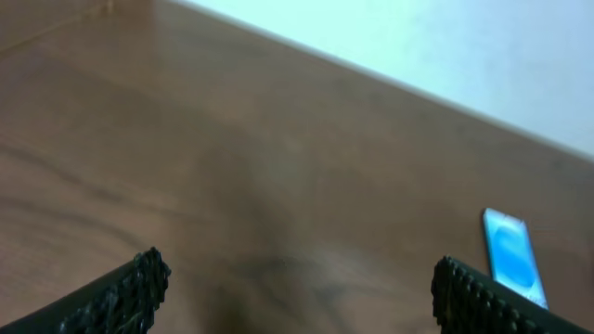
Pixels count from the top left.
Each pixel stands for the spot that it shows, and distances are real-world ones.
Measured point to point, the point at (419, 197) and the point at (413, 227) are 0.067 m apart.
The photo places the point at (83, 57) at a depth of 0.521 m.
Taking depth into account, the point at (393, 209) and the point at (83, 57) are 0.585 m apart.
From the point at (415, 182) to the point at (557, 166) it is 0.401 m.
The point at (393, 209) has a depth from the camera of 0.469 m.
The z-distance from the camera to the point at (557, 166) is 0.664 m.
